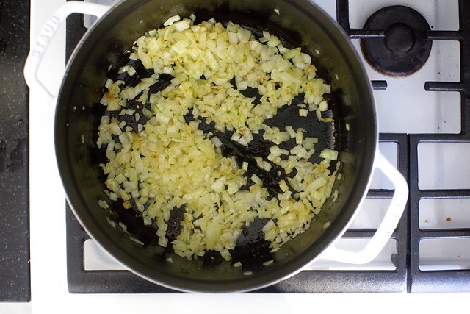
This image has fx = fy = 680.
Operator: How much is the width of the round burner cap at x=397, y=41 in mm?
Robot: 65 mm.
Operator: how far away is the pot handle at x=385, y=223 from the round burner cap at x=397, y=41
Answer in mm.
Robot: 166 mm.
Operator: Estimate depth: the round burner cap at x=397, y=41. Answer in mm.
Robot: 622 mm.
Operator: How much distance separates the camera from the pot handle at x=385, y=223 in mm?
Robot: 585 mm.
